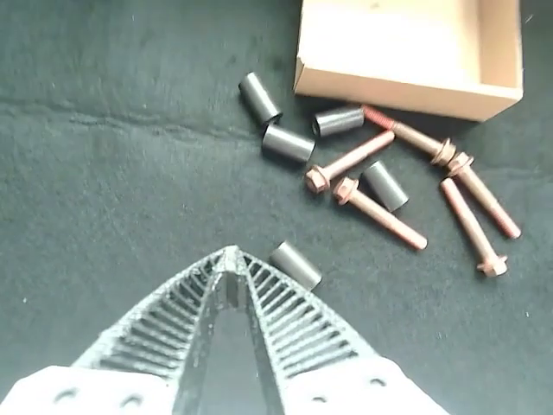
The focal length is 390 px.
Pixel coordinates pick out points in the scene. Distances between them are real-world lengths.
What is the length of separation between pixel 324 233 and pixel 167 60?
0.521 feet

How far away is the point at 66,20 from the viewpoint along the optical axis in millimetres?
262

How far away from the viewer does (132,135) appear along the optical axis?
0.26 m

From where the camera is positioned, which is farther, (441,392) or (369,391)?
(441,392)

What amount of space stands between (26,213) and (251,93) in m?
0.16

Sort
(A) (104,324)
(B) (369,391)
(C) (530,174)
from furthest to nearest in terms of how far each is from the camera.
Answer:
(C) (530,174), (A) (104,324), (B) (369,391)

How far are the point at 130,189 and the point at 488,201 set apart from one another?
24.2 centimetres

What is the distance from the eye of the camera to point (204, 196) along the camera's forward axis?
255mm

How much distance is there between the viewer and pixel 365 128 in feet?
0.91

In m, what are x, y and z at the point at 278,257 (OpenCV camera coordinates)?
(0.001, 0.032, 0.249)

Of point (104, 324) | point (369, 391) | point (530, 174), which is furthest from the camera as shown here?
point (530, 174)

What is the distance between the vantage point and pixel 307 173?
10.30 inches

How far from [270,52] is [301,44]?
1.59 inches

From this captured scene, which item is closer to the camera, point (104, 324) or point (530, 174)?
point (104, 324)

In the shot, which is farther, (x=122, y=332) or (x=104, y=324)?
(x=104, y=324)

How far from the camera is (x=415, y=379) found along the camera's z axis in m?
0.25

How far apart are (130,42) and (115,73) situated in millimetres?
24

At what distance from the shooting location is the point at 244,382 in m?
0.24

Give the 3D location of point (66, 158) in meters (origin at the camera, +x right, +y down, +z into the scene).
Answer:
(-0.133, -0.031, 0.248)

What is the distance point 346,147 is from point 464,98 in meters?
0.08

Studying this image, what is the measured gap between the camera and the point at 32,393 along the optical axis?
0.229ft

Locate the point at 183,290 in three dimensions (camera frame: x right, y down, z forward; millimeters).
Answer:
(-25, 22, 106)

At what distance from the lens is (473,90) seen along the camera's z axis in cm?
24.9
